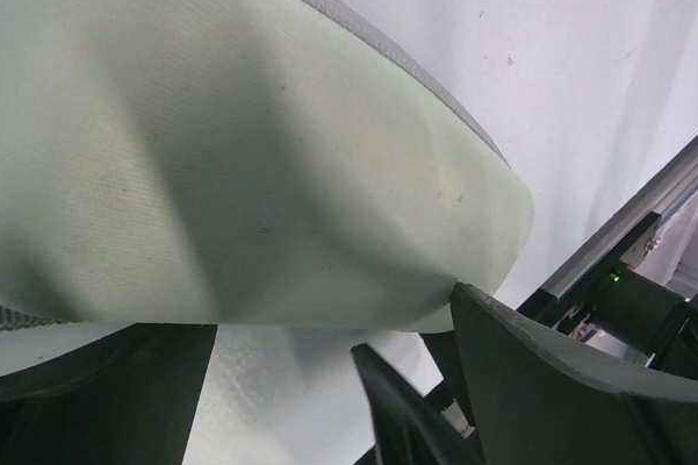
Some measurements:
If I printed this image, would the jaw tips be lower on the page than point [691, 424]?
no
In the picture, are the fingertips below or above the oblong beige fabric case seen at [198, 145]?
below
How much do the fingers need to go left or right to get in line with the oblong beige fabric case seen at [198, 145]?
2.4 centimeters to the left
